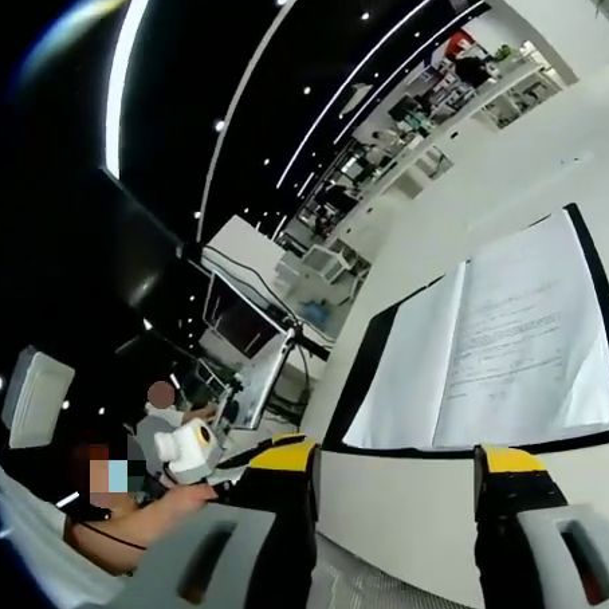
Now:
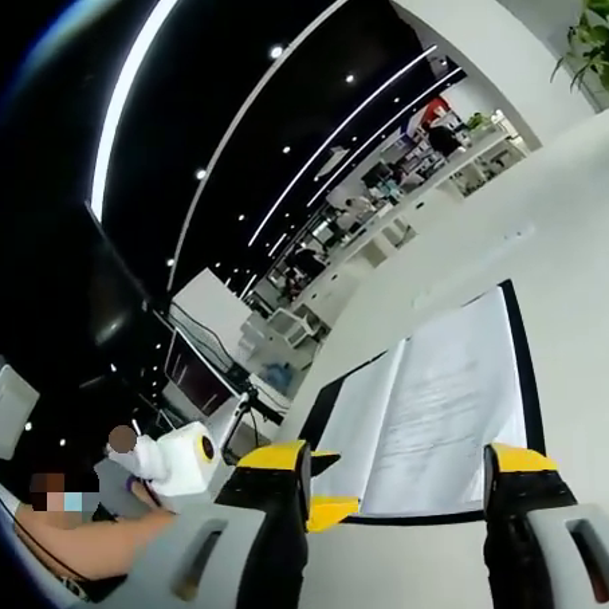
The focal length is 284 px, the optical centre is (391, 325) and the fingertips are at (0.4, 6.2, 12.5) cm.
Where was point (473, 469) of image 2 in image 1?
[564, 391]
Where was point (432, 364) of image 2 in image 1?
[500, 285]
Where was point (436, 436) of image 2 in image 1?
[515, 360]
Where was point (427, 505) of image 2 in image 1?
[512, 434]
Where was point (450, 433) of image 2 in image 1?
[531, 357]
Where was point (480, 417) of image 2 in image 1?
[564, 339]
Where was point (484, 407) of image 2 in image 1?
[567, 328]
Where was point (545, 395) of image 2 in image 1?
out of view
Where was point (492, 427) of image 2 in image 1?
[579, 348]
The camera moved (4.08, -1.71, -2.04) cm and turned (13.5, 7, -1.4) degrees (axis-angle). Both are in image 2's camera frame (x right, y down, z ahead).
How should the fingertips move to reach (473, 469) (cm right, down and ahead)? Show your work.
In image 1: (564, 391)
Lens distortion: too large to triangulate
Depth ≈ 21.0 cm
Right of the camera ≈ 6.9 cm
Down from the camera ≈ 12.1 cm
From the fingertips = (right, down, depth) − fingertips = (6.9, 12.1, 21.0) − (0.4, 6.2, 12.5) = (6.5, 5.9, 8.5) cm
Would closing now pinch that exact spot? no
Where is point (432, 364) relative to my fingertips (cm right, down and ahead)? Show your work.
In image 1: (500, 285)
Lens distortion: too large to triangulate
Depth ≈ 37.2 cm
Right of the camera ≈ 5.5 cm
Down from the camera ≈ 5.2 cm
From the fingertips = (right, down, depth) − fingertips = (5.5, 5.2, 37.2) − (0.4, 6.2, 12.5) = (5.1, -1.0, 24.7) cm
Would closing now pinch that exact spot? no
